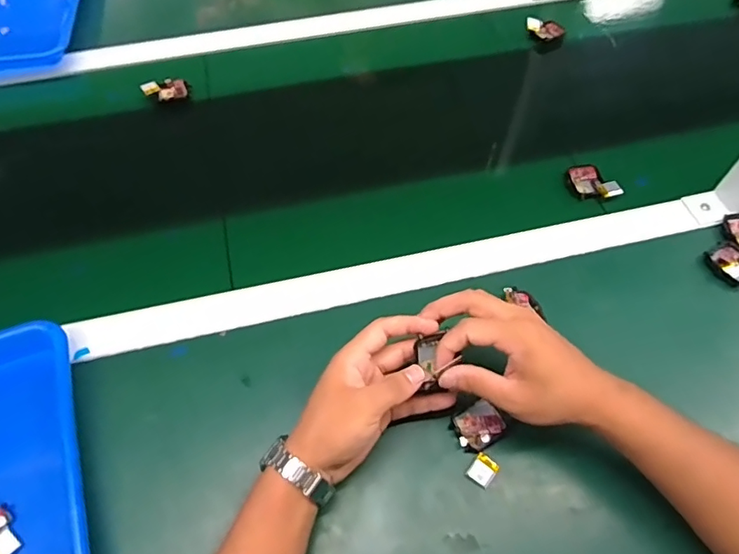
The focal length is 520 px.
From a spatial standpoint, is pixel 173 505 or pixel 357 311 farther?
pixel 357 311

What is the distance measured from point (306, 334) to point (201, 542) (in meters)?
0.189

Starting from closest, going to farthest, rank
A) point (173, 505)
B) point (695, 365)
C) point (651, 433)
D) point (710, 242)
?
1. point (651, 433)
2. point (173, 505)
3. point (695, 365)
4. point (710, 242)

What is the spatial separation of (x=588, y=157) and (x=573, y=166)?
0.019 metres

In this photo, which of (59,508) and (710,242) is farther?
(710,242)

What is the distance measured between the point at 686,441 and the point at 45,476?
0.477m

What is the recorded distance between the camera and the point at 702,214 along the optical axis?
0.554 metres

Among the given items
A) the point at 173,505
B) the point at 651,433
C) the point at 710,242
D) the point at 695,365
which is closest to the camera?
the point at 651,433

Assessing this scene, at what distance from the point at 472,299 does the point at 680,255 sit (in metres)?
0.259

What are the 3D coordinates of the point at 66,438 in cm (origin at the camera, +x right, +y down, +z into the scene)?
(-24.3, 13.0, 41.8)

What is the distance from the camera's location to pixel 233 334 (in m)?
0.491

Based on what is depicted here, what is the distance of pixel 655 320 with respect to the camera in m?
0.494

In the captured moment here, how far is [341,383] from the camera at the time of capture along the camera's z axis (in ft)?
1.282

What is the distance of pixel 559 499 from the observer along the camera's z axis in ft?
1.350

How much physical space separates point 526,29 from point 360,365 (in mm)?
567

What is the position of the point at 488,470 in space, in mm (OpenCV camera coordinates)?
(96, 156, 419)

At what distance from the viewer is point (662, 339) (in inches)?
19.30

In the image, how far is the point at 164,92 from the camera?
65.9 cm

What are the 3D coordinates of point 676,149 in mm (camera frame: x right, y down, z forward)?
(329, -137, 556)

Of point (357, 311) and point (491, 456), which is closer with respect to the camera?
point (491, 456)

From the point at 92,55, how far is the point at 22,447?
1.737 feet

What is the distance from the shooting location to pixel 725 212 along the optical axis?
1.810 feet

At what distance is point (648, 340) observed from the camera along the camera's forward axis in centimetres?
49.4
